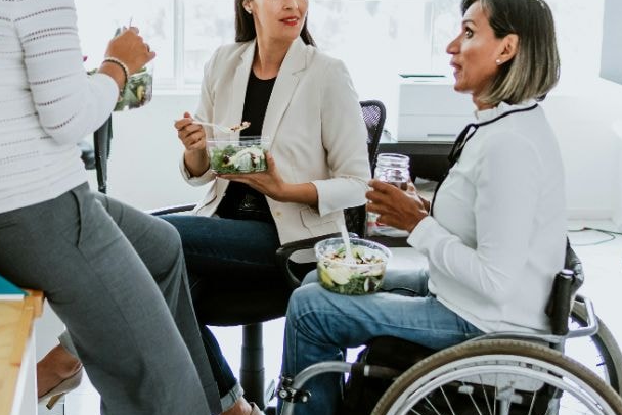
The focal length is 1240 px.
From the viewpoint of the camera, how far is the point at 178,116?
18.4 feet

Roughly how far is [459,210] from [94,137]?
2028 mm

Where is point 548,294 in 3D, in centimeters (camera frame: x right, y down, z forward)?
(47, 17, 245)

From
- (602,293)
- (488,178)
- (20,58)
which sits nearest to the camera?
(20,58)

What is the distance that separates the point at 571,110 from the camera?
5994 millimetres

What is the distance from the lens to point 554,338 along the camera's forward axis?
241 centimetres

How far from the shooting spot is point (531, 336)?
7.90 feet

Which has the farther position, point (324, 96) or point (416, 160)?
point (416, 160)

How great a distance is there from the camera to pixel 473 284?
2.39 meters

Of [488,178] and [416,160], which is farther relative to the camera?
[416,160]

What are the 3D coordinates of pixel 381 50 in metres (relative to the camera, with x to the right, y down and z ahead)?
(0.34, -0.76, 5.99)

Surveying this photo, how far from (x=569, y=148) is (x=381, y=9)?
113 cm

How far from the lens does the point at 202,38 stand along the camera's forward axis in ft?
19.2

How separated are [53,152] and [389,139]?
3522 millimetres

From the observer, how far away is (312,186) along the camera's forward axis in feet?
9.81

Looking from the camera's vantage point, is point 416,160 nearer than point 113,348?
No

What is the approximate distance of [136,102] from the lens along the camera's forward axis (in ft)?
8.49

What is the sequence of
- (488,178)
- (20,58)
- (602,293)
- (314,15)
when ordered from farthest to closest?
(314,15) → (602,293) → (488,178) → (20,58)

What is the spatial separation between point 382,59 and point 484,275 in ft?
12.2

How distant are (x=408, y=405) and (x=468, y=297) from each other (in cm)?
26

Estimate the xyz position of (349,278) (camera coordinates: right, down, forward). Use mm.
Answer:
(80, 149, 2599)

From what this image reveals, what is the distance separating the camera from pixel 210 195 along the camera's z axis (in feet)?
10.4

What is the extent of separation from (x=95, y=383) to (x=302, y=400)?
0.44 m
